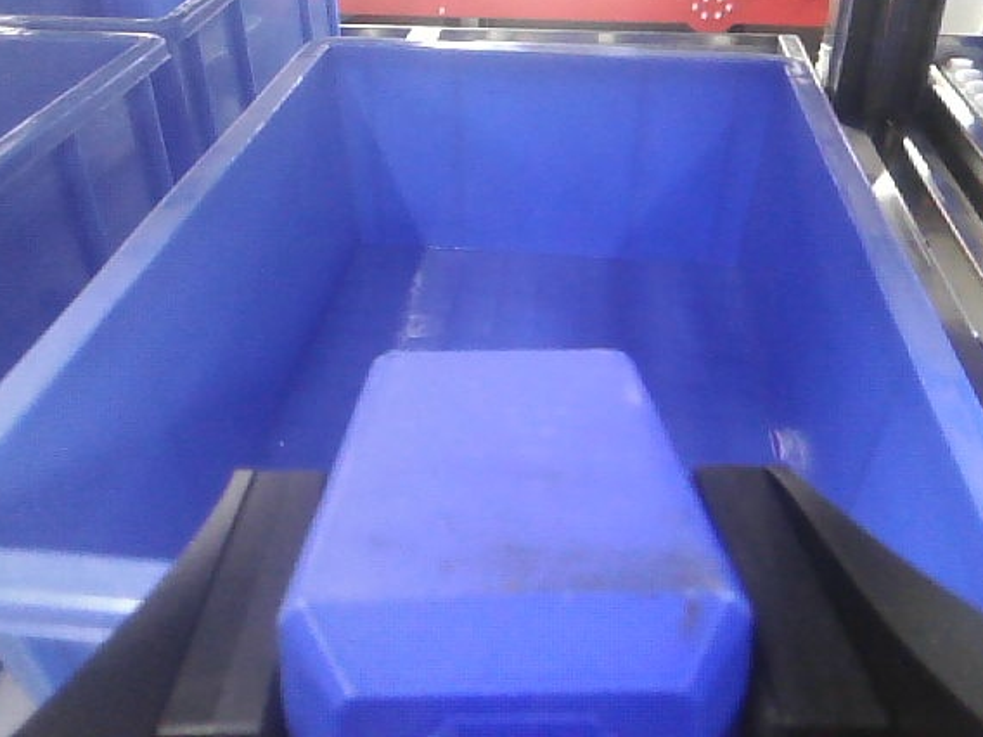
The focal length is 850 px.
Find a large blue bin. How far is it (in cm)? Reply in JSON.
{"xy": [667, 208], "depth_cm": 68.4}
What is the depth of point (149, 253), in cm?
40.3
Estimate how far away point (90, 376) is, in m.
0.35
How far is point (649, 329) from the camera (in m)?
0.62
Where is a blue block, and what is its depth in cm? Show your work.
Location: (513, 573)
Endpoints: (307, 544), (717, 544)
Span in the image = 717 − 307 = 410 px
Actual span ≈ 3.7 cm
Depth = focal length × actual span ÷ span in the image = 850 × 3.7 ÷ 410 = 7.7 cm
